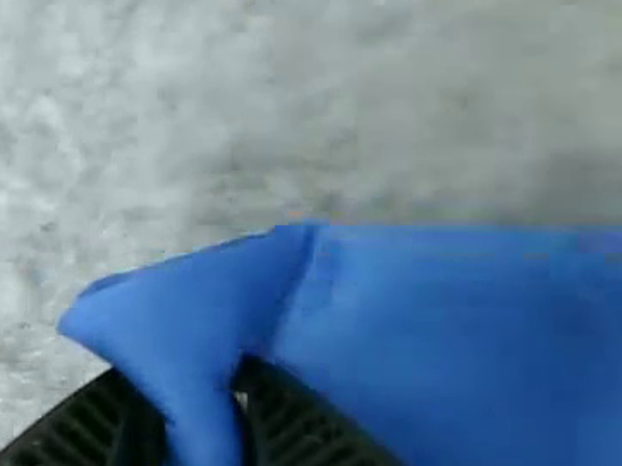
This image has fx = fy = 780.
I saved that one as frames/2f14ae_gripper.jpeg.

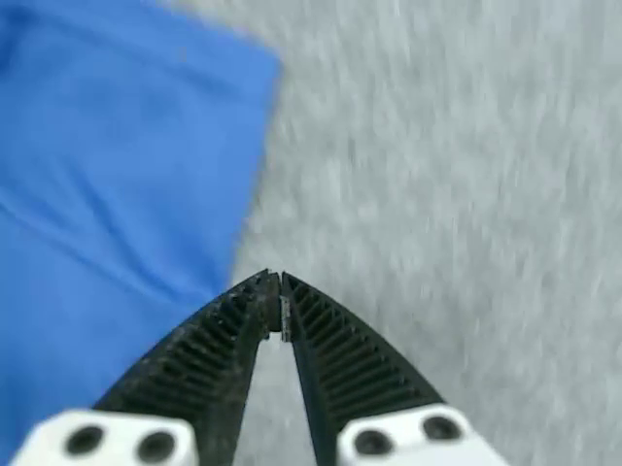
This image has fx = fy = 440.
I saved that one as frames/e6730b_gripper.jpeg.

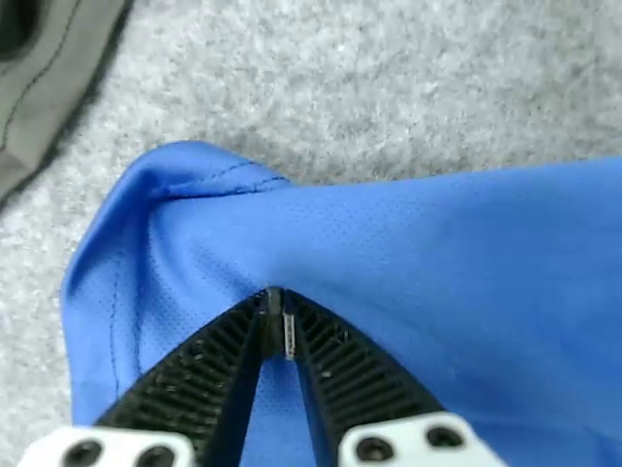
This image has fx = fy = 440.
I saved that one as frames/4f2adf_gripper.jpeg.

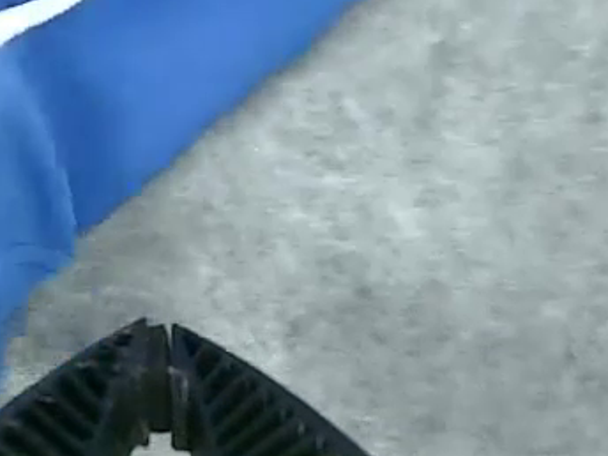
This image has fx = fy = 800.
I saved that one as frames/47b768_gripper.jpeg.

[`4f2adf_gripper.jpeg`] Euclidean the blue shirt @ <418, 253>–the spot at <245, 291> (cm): 5.0
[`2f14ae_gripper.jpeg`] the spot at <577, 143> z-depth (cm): 15.2
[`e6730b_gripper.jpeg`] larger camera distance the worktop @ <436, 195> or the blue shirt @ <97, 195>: worktop
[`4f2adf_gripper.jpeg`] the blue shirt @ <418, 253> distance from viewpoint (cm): 12.3
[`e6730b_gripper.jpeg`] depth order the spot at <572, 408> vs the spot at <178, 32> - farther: spot at <572, 408>
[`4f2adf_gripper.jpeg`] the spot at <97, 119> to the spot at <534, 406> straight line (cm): 14.8
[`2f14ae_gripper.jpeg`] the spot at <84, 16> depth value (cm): 12.9
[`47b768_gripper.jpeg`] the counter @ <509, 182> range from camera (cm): 18.3
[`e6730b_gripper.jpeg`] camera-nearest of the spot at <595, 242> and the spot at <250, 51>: spot at <250, 51>
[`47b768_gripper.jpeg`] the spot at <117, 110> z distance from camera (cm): 16.8
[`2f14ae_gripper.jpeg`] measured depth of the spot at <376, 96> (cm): 14.2
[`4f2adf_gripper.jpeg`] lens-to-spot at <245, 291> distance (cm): 12.6
